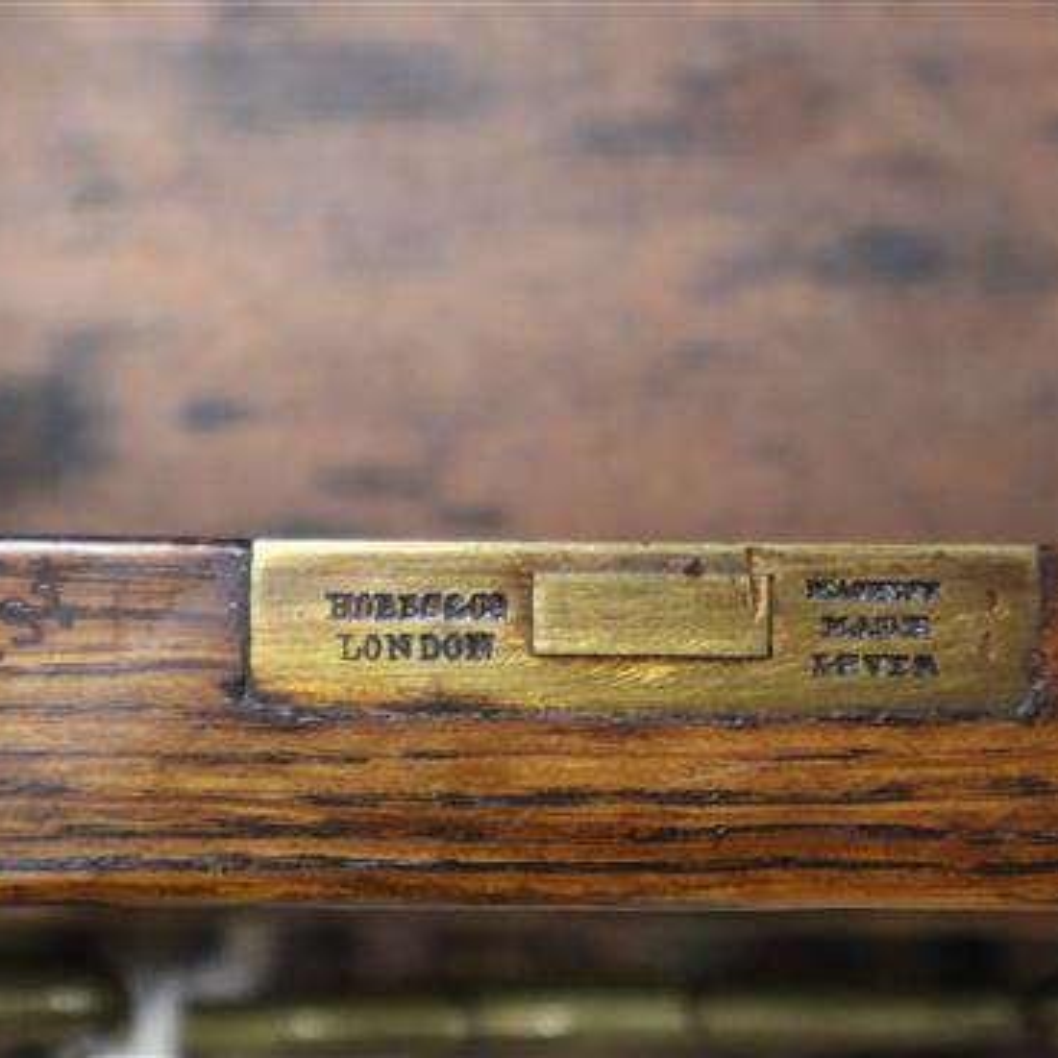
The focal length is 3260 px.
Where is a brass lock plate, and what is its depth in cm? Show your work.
Pixel: (644, 627)
Opposite edges: (252, 627), (1036, 627)
Size in pixels = 1036 − 252 = 784 px
Real size ≈ 6.4 cm
Distance = focal length × real size ÷ size in pixels = 3260 × 6.4 ÷ 784 = 26.6 cm
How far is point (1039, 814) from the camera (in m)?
0.268
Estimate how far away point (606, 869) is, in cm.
26.7
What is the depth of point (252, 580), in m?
0.265
